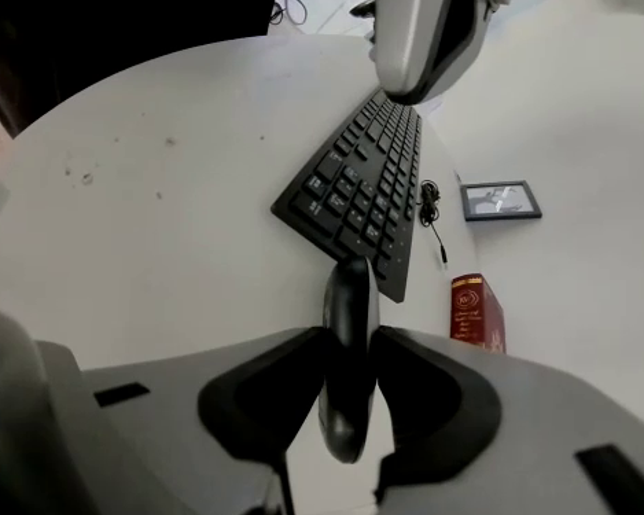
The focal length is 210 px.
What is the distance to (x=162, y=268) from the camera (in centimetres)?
9.2

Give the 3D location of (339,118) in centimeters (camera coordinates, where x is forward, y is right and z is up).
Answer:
(20.8, 1.7, 16.0)

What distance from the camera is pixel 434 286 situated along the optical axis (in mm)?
251

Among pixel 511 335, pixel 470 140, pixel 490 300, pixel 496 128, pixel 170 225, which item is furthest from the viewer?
pixel 470 140

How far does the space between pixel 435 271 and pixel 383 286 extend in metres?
0.15

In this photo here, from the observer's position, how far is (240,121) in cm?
13.2

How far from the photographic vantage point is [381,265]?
0.16 meters

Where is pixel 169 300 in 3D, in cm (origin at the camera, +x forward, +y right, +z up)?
(9.1, -7.3, -2.2)

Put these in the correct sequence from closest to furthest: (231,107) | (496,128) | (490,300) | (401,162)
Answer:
(231,107) < (401,162) < (490,300) < (496,128)

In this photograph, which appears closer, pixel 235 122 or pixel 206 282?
pixel 206 282

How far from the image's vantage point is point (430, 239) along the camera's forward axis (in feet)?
0.91

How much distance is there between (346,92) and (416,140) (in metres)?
0.15

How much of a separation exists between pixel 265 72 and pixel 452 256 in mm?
380

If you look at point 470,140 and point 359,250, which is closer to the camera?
point 359,250

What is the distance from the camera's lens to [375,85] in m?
0.31

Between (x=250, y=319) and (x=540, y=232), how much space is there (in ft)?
1.94

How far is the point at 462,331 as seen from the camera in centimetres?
23.8

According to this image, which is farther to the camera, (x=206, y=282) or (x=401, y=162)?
(x=401, y=162)

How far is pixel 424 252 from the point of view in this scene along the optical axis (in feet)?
0.84

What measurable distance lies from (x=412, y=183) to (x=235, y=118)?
213mm

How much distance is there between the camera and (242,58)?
14.1 centimetres

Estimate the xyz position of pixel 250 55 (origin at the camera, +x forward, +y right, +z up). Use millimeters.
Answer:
(147, -79, 193)

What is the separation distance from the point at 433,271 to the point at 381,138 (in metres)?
0.19
